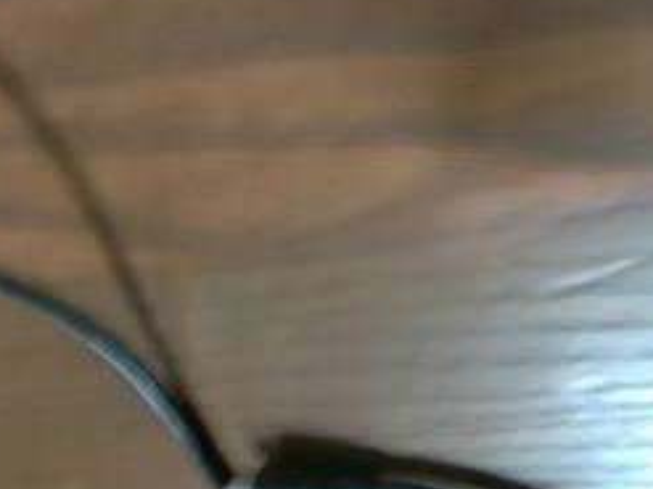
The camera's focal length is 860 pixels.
Question: Let me know the depth of pixel [572, 289].
Answer: Approximately 131 millimetres

Question: Which of pixel [286, 138] and pixel [469, 27] is at the greater distance from the camera?
Answer: Pixel [286, 138]

Question: Which one is more in the foreground, pixel [228, 6] or pixel [72, 286]?
Answer: Pixel [228, 6]

Question: Depth order question: does pixel [17, 432] come after pixel [334, 35] going away from the camera?
Answer: Yes

